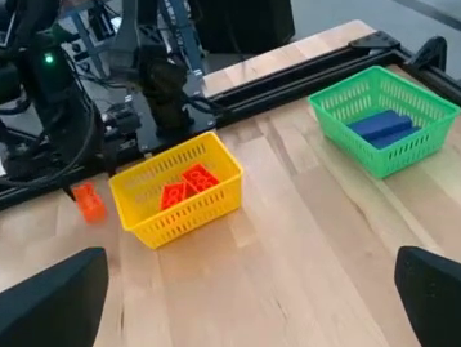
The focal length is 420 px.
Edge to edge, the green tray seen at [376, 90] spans 16.3 centimetres.
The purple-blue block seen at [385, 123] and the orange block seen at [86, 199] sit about 41.3 centimetres from each other.
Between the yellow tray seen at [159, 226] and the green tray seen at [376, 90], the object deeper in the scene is the green tray.
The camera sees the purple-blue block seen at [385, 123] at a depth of 52.5 centimetres.
